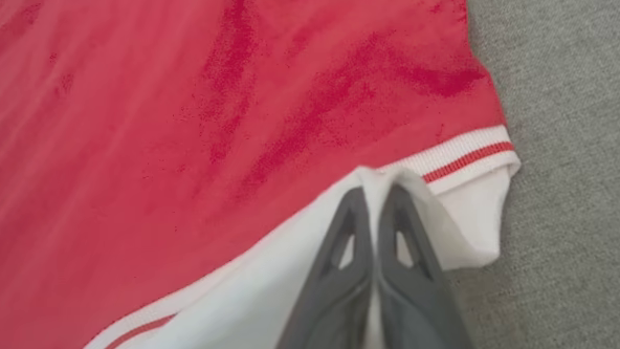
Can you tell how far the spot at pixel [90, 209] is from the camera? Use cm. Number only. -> 23.7
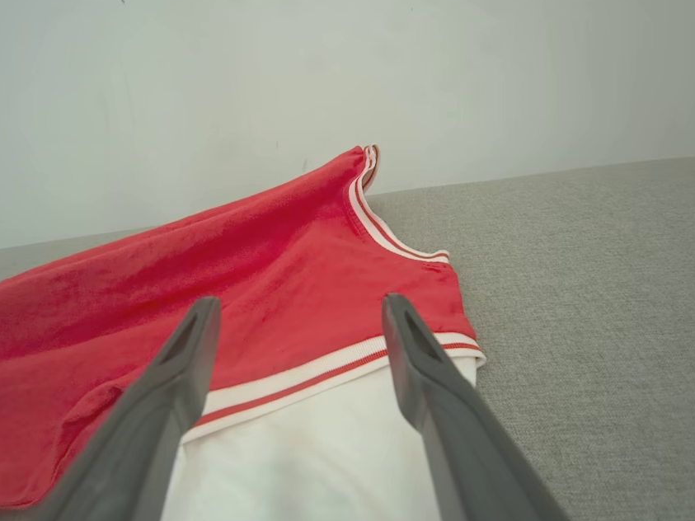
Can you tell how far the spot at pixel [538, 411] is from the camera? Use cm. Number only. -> 17.7
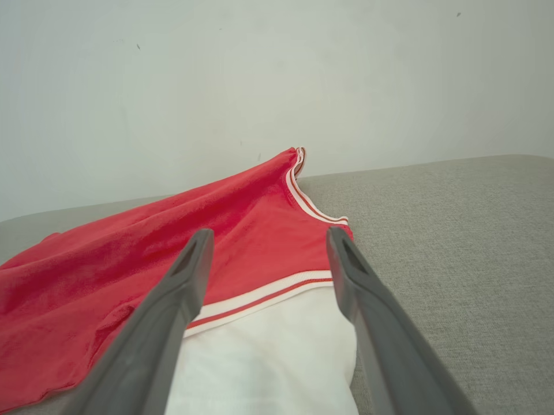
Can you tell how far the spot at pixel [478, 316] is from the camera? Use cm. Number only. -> 18.3
